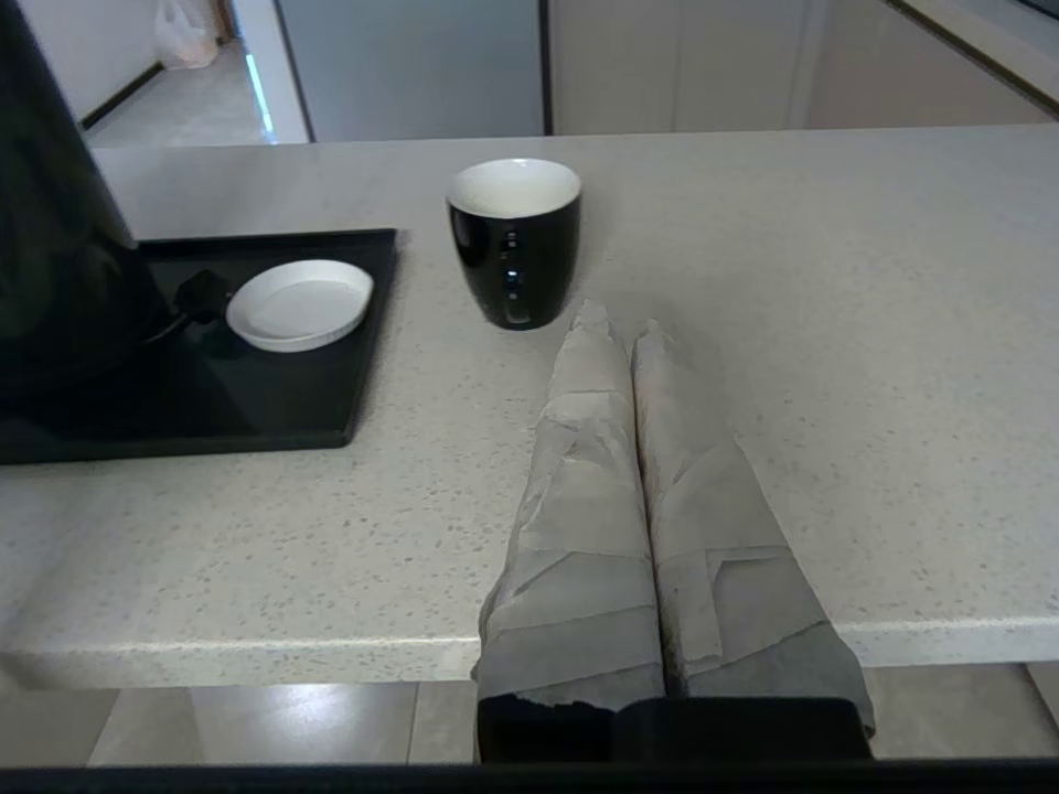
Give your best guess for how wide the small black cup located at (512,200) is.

7.8 centimetres.

